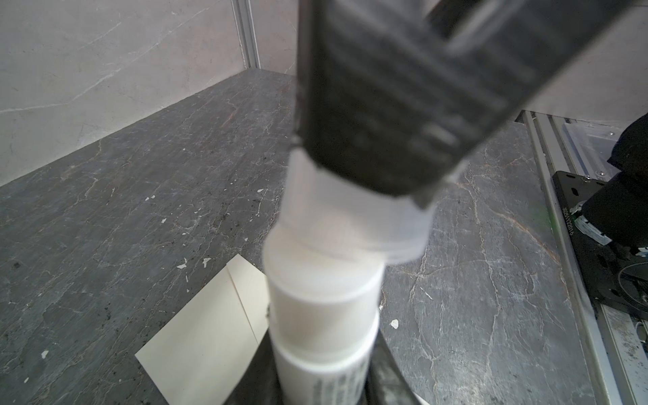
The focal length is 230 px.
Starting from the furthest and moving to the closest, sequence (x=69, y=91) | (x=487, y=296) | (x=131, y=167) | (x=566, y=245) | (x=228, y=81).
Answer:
(x=228, y=81) > (x=69, y=91) > (x=131, y=167) > (x=566, y=245) > (x=487, y=296)

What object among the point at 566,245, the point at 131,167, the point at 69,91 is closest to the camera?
the point at 566,245

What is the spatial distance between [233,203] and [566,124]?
630 mm

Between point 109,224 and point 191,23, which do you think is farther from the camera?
point 191,23

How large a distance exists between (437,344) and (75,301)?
0.34 meters

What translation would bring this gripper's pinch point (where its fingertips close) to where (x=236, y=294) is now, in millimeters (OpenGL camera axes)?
(-86, -44, -129)

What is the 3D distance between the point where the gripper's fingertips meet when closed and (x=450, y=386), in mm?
159

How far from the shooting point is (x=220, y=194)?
12.52 inches

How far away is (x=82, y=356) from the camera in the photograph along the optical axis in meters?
0.19

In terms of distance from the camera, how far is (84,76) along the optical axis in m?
0.39

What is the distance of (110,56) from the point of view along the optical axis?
0.42 metres

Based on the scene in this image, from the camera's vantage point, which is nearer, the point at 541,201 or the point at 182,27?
the point at 541,201

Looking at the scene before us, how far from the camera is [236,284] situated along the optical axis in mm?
230

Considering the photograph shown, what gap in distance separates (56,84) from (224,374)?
1.644 ft

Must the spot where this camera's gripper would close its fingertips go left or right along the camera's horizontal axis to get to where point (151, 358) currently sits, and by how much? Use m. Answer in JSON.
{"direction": "left", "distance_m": 0.141}

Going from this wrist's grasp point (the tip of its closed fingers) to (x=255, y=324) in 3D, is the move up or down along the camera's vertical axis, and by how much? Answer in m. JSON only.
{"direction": "down", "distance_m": 0.061}

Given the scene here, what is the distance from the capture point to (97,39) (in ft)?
1.30

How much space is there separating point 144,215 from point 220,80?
0.48 metres

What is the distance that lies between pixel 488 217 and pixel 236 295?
314 millimetres

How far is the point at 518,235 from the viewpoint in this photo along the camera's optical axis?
274 millimetres

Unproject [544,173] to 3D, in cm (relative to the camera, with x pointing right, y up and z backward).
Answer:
(34.4, 2.6, -35.1)

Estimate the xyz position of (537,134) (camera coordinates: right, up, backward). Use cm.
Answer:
(40.6, 10.2, -42.8)

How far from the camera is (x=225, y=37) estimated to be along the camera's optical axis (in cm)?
62.1

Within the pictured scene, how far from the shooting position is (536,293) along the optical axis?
227mm

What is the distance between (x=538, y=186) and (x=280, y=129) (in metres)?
0.43

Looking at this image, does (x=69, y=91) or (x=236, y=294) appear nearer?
(x=236, y=294)

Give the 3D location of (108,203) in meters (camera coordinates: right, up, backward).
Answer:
(-0.291, -0.015, -0.305)
